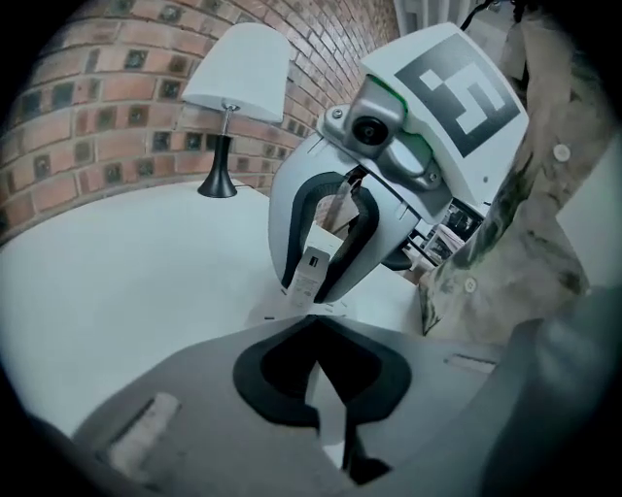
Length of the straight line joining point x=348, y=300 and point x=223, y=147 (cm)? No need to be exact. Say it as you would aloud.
thirty-eight centimetres
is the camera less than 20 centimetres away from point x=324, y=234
no
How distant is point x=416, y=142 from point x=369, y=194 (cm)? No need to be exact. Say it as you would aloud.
five centimetres
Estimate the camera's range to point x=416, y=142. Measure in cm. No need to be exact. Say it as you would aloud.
eight centimetres
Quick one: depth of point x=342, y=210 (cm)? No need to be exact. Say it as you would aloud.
one hundred seventy-two centimetres
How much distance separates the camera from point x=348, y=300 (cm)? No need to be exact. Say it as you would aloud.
eighteen centimetres
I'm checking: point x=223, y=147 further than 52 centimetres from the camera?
no
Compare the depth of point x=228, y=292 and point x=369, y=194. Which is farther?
point x=228, y=292
